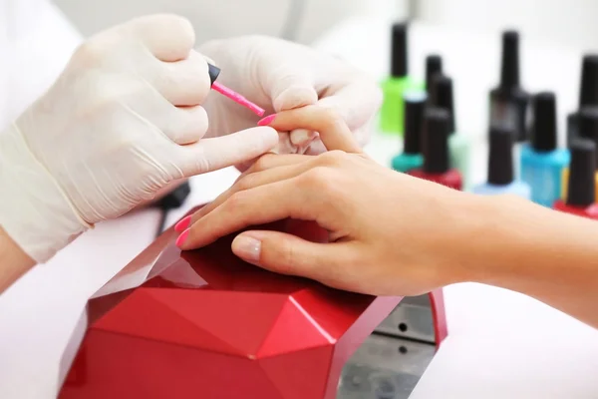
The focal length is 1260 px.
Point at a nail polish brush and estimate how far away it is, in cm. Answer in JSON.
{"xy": [231, 93], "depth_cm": 68.0}
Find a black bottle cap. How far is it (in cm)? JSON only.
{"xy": [582, 174], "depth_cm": 81.0}
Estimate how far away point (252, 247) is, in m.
0.613
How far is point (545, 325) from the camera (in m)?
0.673
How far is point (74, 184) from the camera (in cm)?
62.3
